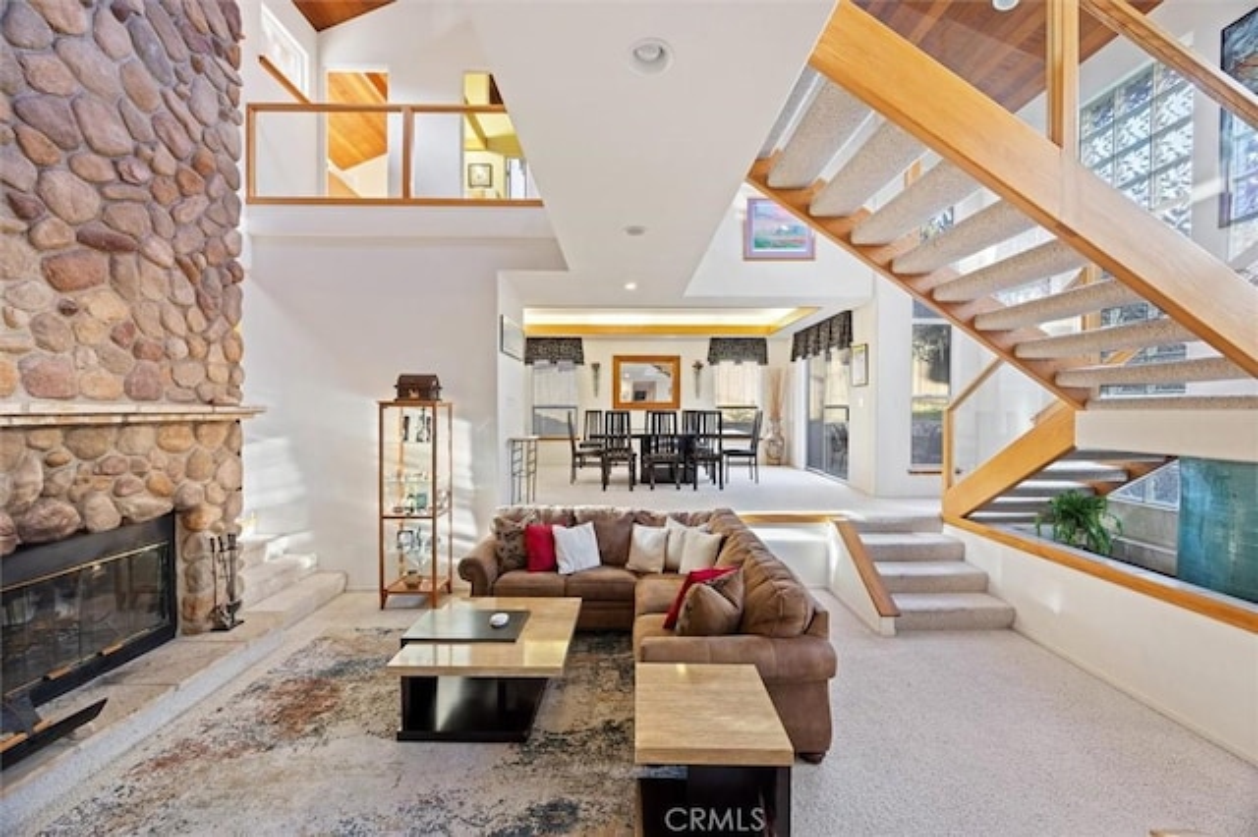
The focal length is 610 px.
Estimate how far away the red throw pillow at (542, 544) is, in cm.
428.1
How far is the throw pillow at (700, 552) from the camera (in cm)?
407.8
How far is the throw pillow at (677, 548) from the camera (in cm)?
429.7
